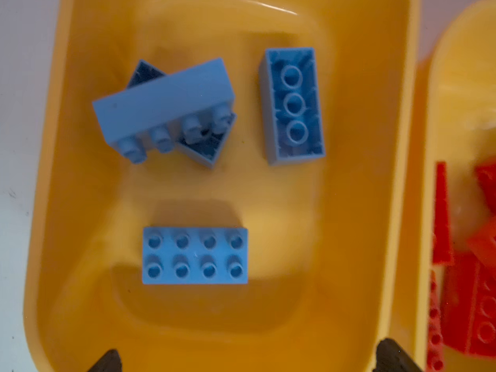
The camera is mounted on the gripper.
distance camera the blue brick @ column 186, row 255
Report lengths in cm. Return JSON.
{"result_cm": 16}
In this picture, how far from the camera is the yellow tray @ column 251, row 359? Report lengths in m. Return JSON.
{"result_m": 0.17}
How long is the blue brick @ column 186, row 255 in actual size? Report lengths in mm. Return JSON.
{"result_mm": 63}
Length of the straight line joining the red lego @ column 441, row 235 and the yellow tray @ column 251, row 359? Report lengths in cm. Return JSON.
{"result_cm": 14}
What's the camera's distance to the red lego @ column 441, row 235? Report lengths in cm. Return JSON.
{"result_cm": 17}
